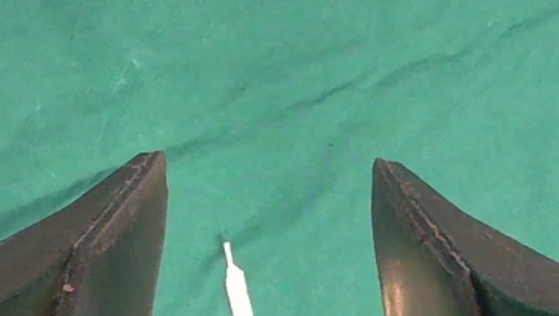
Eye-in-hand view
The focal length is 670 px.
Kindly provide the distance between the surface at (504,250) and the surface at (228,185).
~22.7 cm.
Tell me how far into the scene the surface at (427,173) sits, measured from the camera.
~36.2 cm.
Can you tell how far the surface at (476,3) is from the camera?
~32.9 cm.
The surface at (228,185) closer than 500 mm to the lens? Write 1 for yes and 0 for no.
1
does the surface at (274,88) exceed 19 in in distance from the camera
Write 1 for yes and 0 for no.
0
